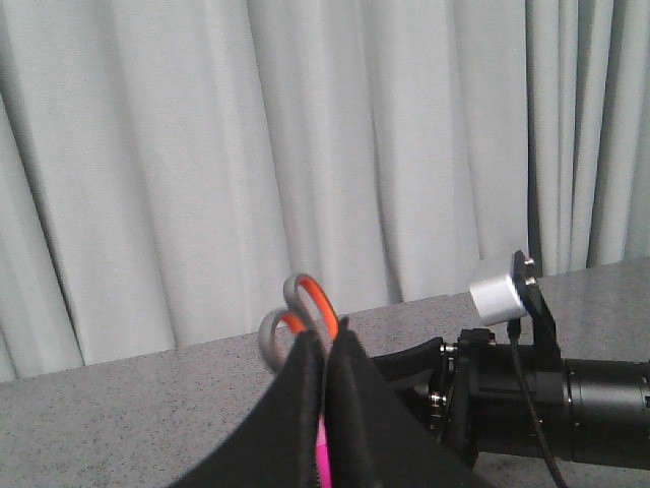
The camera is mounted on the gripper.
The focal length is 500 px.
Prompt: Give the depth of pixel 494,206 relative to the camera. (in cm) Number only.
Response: 75.3

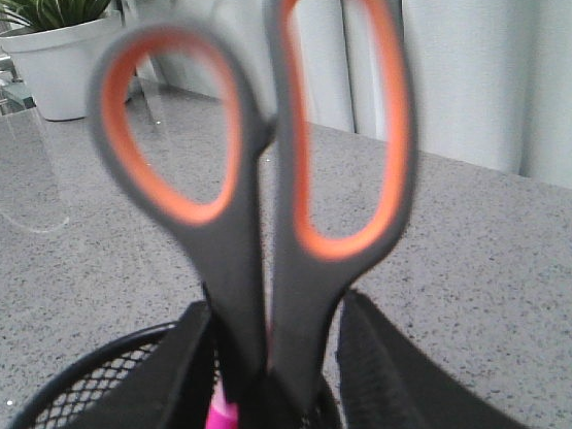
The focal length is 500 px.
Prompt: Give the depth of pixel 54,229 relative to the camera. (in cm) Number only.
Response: 44.7

